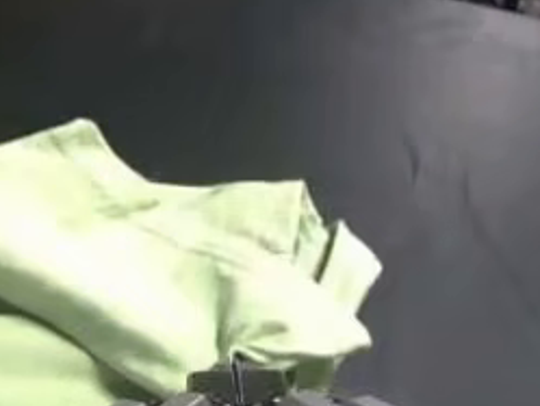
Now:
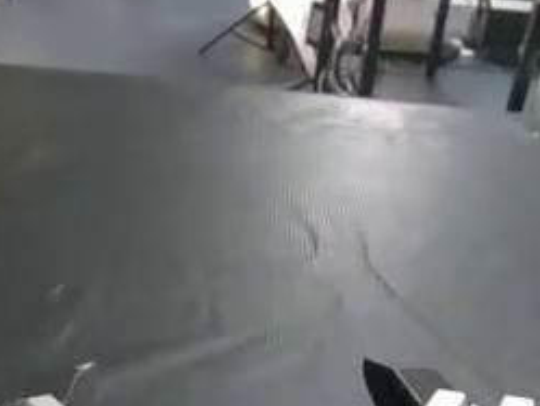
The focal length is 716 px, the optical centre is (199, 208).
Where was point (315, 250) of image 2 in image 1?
[414, 179]
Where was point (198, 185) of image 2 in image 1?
[306, 90]
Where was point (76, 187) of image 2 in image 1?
[184, 76]
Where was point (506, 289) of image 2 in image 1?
out of view
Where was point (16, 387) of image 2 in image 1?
hidden
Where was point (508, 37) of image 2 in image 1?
out of view
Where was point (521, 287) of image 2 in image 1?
out of view
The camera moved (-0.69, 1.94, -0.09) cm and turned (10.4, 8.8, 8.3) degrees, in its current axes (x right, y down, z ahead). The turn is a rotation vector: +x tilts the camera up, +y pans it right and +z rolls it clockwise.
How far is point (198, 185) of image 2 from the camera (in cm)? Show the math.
Match in image 1: (306, 90)
Lens distortion: small
With the camera's turn undone = (306, 90) rotated by (-10.4, -8.8, -8.3) degrees = (186, 215)
Disparity in y = 215 - 185 = 30 px
Pixels from centre = 215 - 208 = 7 px
Depth = (focal length * move down - pixels from centre * move ahead) / disparity = (716 * 1.94 - 7 * (-0.09)) / 30 = (1389.04 - (-0.63)) / 30 = 1389.67 / 30 = 46.3 cm
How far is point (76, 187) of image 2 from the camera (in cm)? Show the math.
Match in image 1: (184, 76)
Lens distortion: small
With the camera's turn undone = (184, 76) rotated by (-10.4, -8.8, -8.3) degrees = (64, 218)
Disparity in y = 218 - 187 = 31 px
Pixels from centre = 218 - 208 = 10 px
Depth = (focal length * move down - pixels from centre * move ahead) / disparity = (716 * 1.94 - 10 * (-0.09)) / 31 = (1389.04 - (-0.9)) / 31 = 1389.94 / 31 = 44.8 cm
